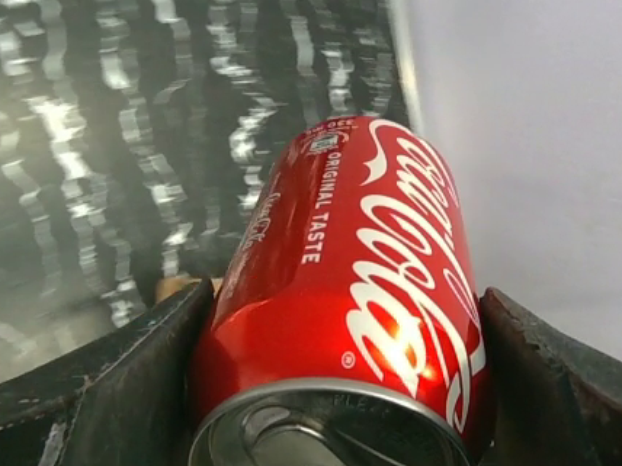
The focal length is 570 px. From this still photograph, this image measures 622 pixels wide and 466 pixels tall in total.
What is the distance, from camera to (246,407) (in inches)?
3.99

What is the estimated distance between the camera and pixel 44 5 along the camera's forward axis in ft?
1.374

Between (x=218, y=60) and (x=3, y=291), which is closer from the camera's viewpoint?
(x=3, y=291)

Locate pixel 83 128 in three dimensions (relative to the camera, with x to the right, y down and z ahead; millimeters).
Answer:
(-170, -79, 439)

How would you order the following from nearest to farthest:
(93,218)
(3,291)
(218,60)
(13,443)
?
(13,443) → (3,291) → (93,218) → (218,60)

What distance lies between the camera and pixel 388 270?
4.38 inches

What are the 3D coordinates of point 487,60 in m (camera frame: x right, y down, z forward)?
(0.202, -0.198, 0.636)

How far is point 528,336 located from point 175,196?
1.365ft

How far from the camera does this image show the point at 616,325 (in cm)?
60.0

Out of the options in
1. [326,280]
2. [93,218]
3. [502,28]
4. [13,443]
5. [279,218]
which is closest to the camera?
[13,443]

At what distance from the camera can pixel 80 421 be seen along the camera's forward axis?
0.265 ft

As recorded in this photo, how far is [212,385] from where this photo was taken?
0.107 meters

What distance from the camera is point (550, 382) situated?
3.56 inches

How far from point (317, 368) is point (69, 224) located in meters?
0.383

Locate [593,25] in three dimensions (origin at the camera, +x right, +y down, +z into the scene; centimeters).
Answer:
(28.1, -20.7, 54.3)

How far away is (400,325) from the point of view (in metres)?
0.101

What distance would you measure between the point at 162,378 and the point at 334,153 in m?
0.074

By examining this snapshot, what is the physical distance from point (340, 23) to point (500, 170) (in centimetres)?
25.0

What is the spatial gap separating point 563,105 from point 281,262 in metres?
0.560

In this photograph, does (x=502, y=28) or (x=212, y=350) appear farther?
(x=502, y=28)

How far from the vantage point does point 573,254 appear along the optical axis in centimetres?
61.7

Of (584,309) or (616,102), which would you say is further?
(584,309)

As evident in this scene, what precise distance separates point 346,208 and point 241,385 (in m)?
0.047
